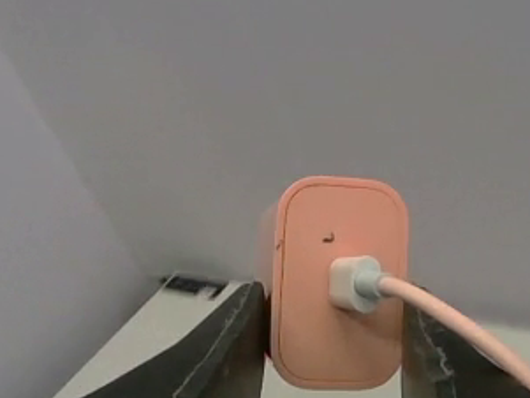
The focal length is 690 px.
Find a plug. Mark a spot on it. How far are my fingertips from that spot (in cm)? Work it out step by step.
Where the fingertips would meet: pixel (333, 304), depth ≈ 14.9 cm
Plug: pixel (337, 296), depth ≈ 14.0 cm
Forward = object depth - fingertip depth = 14.0 - 14.9 = -0.9 cm
Right of the fingertips ≈ 0.1 cm
Down from the fingertips ≈ -0.2 cm
Total distance = √(forward² + right² + down²) = √((-0.9)² + 0.1² + (-0.2)²) = 0.9 cm
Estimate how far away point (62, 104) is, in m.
0.875
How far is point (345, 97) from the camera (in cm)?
64.1
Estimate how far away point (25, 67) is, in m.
0.864
